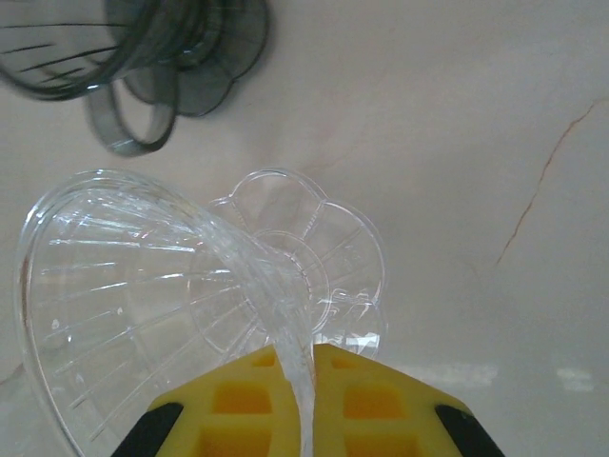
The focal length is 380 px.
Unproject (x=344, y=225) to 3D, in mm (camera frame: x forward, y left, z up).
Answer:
(181, -20, 2)

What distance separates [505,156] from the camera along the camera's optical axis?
0.155 metres

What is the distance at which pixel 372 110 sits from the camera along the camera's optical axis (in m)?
0.171

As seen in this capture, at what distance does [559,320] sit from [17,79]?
23.4 centimetres

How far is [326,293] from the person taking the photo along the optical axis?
0.597 ft

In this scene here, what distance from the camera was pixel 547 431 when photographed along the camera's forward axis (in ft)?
0.536

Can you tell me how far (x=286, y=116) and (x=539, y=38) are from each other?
11.0cm

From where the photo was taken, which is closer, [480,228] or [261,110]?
[480,228]

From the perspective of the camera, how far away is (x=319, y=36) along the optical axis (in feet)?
0.574

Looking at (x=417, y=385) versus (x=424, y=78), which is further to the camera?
(x=424, y=78)

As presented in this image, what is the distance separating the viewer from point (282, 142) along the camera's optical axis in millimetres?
189

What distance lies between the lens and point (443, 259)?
0.169 meters

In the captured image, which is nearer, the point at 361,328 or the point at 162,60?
the point at 162,60

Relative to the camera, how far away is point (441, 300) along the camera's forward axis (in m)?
0.172

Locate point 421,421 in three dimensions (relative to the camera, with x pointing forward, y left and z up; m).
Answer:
(0.059, -0.019, -0.030)

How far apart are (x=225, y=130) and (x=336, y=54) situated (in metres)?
0.068

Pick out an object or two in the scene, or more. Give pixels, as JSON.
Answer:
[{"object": "clear ribbed plastic dripper", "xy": [143, 305]}]
